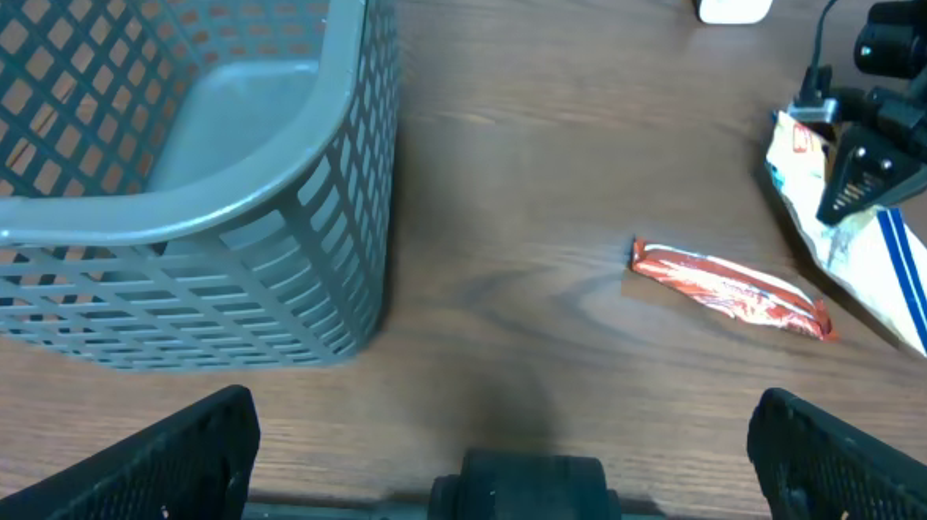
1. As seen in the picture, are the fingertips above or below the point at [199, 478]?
above
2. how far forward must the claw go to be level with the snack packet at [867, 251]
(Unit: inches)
11.7
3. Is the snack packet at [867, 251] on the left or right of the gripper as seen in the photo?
right
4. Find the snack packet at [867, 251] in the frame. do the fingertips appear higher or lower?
lower
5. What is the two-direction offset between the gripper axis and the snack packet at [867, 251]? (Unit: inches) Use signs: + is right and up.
(11.9, -4.8)
